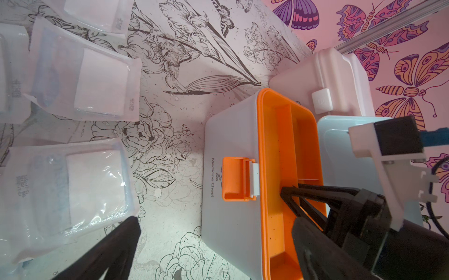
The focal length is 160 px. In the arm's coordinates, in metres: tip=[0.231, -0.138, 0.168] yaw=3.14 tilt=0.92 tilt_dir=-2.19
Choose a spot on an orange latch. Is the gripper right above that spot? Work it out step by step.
Orange latch: at (236, 186)
Where the gripper would land: (147, 199)
Gap right in the picture ≈ 0.065 m
Gap up in the picture ≈ 0.018 m
Picture right, in the arm's axes = (cos(yaw), sin(yaw)) = (cos(3.14), sin(3.14)) = (-1.000, 0.002)
Picture up, in the arm's axes = (-sin(yaw), cos(yaw)) = (-0.002, -1.000)
Move = gap right × picture right + gap up × picture up = 0.065 × (-1.000, 0.002) + 0.018 × (-0.002, -1.000) = (-0.065, -0.018) m
New position = tip + move = (0.231, -0.138) + (-0.065, -0.018) = (0.166, -0.156) m
Distance to move = √((-0.065)² + (-0.018)²) = 0.067 m
Lined up (within 0.02 m)? 0.067 ≥ 0.02, so no
